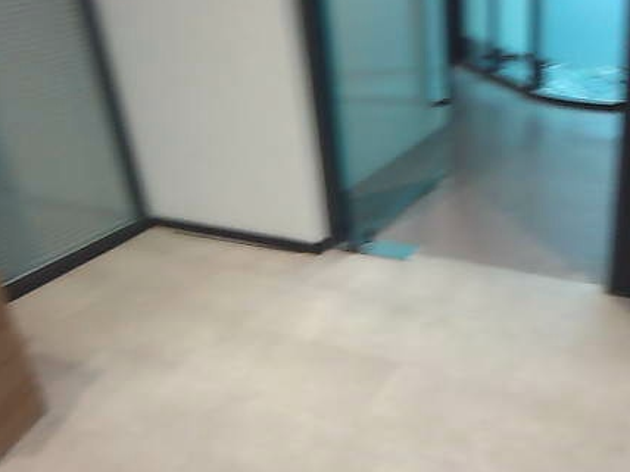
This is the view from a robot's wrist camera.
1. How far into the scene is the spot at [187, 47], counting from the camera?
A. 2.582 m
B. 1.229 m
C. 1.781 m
A
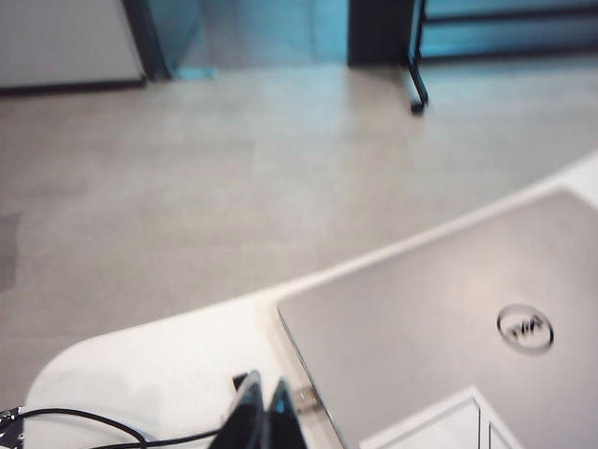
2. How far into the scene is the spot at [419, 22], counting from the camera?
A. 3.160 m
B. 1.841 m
B
